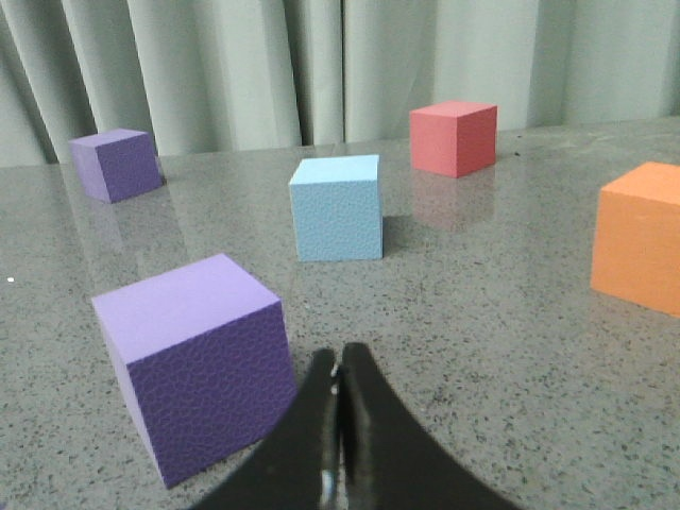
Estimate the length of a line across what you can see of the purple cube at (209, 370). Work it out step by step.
Real span ≈ 8.3 cm
Opposite edges: (175, 270), (236, 450)
Span in the image = √((236 − 175)² + (450 − 270)²) = 190 px
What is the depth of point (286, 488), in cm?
6.5
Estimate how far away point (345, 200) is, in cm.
35.3
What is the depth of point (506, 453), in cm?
20.7
